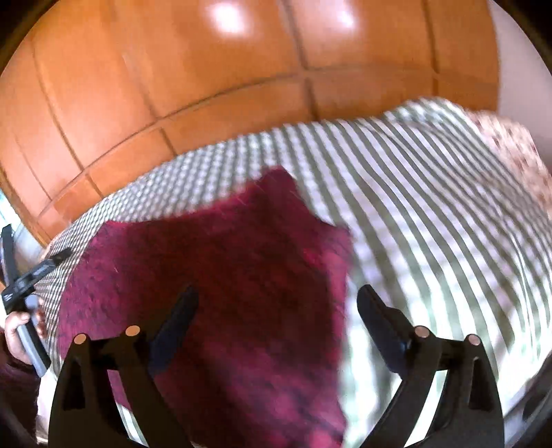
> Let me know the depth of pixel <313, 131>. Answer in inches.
approximately 16.1 in
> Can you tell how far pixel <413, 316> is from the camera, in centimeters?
approximately 14.2 cm
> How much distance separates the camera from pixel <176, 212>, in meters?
approximately 0.375 m
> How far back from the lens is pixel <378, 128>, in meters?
approximately 0.378 m
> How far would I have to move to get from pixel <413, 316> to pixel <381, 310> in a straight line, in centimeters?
approximately 9.9 cm
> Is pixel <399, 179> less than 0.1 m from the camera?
no
